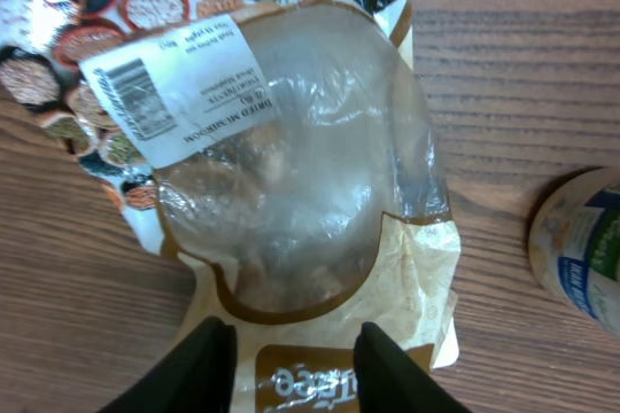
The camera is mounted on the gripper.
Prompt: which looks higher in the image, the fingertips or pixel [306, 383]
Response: The fingertips.

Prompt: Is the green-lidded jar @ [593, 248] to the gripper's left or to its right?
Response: Right.

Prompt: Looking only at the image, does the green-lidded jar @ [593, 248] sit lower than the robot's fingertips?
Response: No.

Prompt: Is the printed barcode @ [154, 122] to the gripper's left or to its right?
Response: Left.

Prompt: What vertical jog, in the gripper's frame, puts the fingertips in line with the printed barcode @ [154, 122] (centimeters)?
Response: Up: 4.3cm.

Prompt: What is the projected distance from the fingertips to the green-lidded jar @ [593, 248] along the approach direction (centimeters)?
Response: 4.4cm.

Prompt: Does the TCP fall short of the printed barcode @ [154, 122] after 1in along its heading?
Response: Yes.

